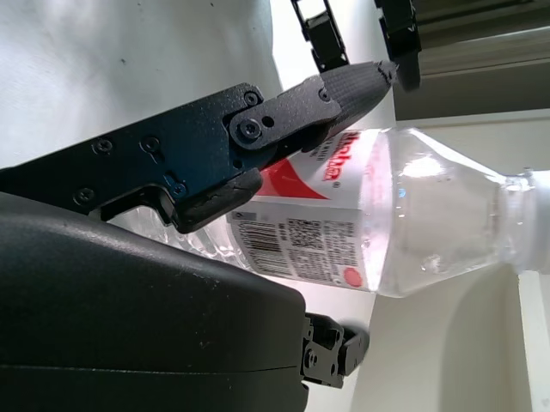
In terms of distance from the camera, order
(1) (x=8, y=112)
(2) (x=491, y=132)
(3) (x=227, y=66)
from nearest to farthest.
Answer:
(1) (x=8, y=112), (3) (x=227, y=66), (2) (x=491, y=132)

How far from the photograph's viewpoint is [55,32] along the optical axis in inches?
4.87

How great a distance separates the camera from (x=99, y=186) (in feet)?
0.224

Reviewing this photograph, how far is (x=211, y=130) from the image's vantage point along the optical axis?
8.0cm

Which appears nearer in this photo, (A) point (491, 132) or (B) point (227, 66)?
(B) point (227, 66)

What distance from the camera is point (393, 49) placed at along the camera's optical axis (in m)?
0.248

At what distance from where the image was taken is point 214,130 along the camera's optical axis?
3.17 inches

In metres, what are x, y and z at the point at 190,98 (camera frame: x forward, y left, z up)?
(0.187, 0.051, 0.060)

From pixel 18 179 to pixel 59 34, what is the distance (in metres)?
0.093

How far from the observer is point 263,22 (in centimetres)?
25.4

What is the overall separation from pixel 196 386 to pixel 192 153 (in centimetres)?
4.8

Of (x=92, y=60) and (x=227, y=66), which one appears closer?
(x=92, y=60)

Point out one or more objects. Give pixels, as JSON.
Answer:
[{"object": "bottle", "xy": [377, 227]}]

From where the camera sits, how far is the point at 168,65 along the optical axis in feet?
0.566

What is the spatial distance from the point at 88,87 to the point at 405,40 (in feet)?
0.696

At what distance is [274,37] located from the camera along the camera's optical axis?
0.884 ft

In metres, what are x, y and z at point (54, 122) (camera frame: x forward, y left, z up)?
(0.122, 0.083, 0.031)
